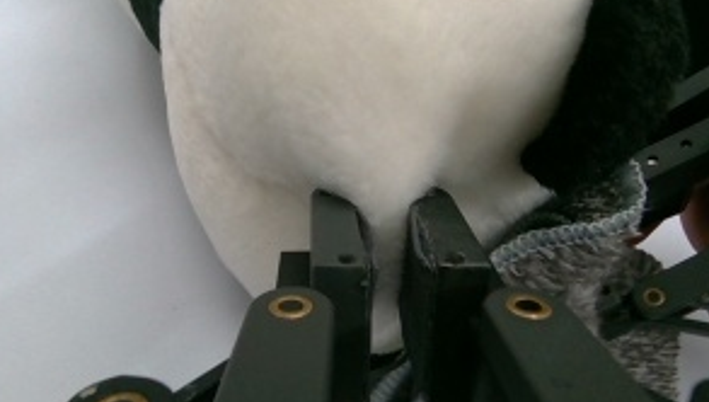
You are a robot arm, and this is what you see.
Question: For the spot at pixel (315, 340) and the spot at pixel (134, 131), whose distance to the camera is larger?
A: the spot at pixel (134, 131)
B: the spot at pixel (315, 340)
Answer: A

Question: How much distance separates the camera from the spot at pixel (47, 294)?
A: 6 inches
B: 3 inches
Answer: A

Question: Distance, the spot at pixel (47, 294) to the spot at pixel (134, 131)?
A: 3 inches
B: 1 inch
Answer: A

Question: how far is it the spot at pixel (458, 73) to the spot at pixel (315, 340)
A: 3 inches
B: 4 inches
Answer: A

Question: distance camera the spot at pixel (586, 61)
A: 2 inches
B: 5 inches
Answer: B

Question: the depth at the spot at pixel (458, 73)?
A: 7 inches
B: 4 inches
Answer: B

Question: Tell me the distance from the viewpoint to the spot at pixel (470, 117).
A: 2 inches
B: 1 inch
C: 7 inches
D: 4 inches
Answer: D

